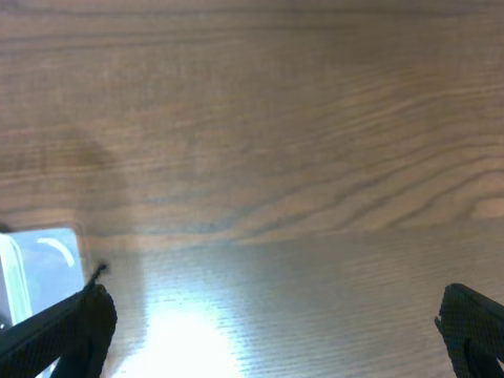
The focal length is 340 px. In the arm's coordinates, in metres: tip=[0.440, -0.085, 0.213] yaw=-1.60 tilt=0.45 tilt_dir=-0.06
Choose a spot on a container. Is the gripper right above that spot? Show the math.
Container: pixel (46, 253)
Where the gripper would land: (271, 231)
Offset right in the picture ≈ -0.211 m
Offset up in the picture ≈ -0.022 m
Picture right, in the arm's axes = (cos(yaw), sin(yaw)) = (cos(-1.60), sin(-1.60)) = (-0.029, -1.000)
Picture up, in the arm's axes = (-sin(yaw), cos(yaw)) = (1.000, -0.029)
Move = offset right × picture right + offset up × picture up = -0.211 × (-0.029, -1.000) + (-0.022) × (1.000, -0.029) = (-0.016, 0.212) m
Target = tip + move = (0.440, -0.085) + (-0.016, 0.212) = (0.424, 0.127) m
Length of the move = √((-0.016)² + 0.212²) = 0.213 m
Lined up (within 0.02 m)? 0.213 ≥ 0.02, so no
